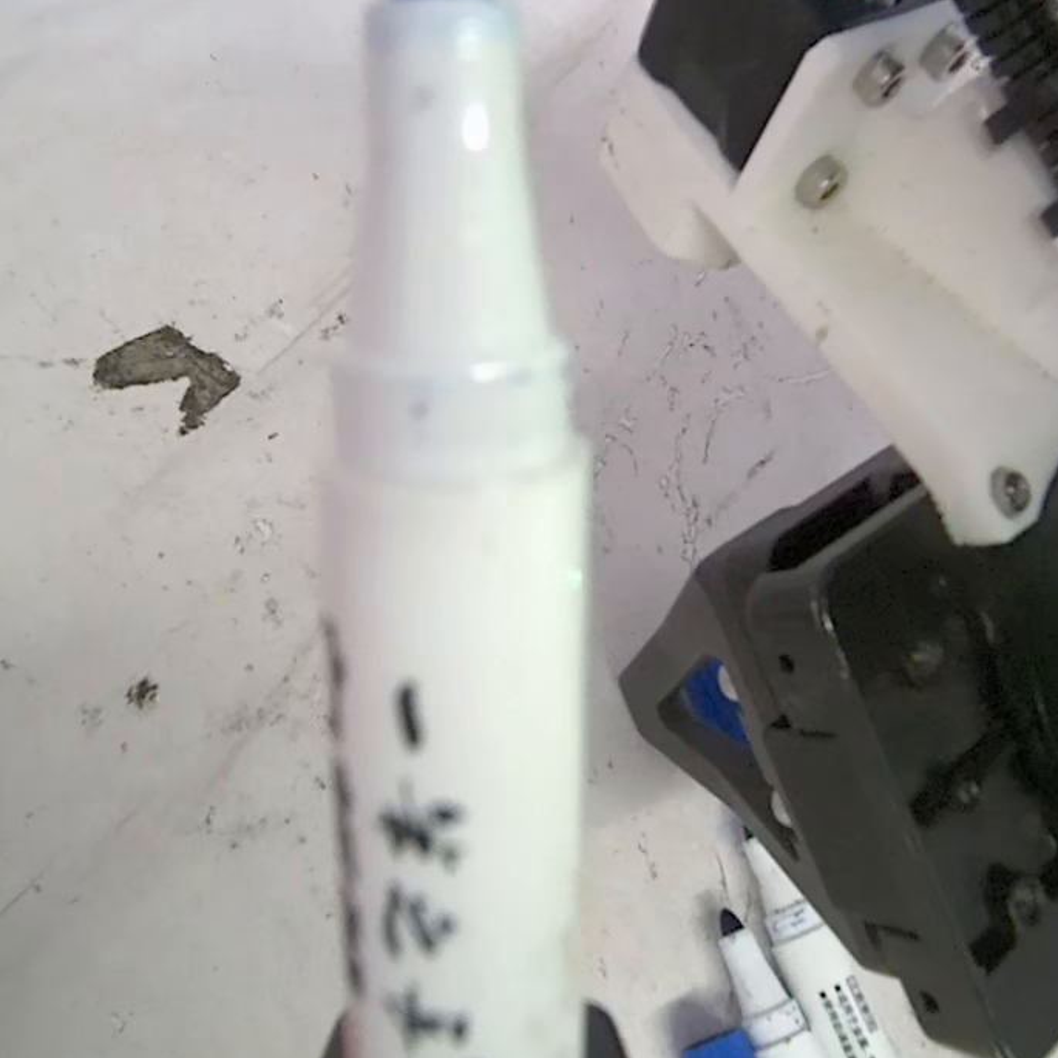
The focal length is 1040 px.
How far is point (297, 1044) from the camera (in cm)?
18.9
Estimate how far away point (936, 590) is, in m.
0.134
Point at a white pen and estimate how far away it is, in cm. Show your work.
Location: (461, 459)
Edge pixels: (330, 633), (588, 635)
Size in the image = √((588 - 330)² + (635 - 633)²) = 258 px
Physical size ≈ 1.4 cm
Distance = focal length × physical size / size in the image = 1040 × 1.4 / 258 = 5.6 cm
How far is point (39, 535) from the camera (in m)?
0.222
